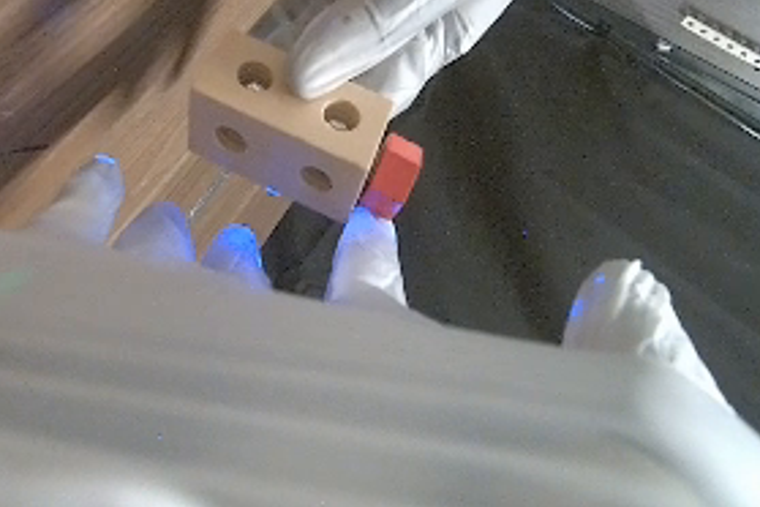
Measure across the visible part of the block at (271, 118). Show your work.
Actual size ≈ 6.7 cm
Edge pixels: (195, 84), (372, 163)
Size in pixels = sqrt((372 - 195)^2 + (163 - 84)^2) = 194 px
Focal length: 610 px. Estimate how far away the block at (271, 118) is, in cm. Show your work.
Depth = focal length * actual size / size in pixels = 610 * 6.7 / 194 = 21.1 cm
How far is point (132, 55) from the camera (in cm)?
27.5
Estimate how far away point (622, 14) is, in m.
2.17
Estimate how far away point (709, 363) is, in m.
0.78
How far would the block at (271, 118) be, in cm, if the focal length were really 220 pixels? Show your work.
Depth = focal length * actual size / size in pixels = 220 * 6.7 / 194 = 7.6 cm
